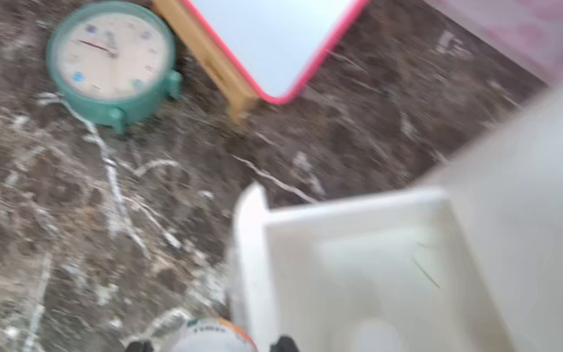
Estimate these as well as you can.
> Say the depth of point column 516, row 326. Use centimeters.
19.3 cm
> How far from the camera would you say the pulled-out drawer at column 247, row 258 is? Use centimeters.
18.2 cm
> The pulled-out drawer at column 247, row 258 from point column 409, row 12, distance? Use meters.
0.429 m
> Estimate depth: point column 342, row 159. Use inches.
15.5 in
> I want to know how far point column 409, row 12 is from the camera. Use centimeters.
50.0 cm
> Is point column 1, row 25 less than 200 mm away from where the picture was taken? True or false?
false
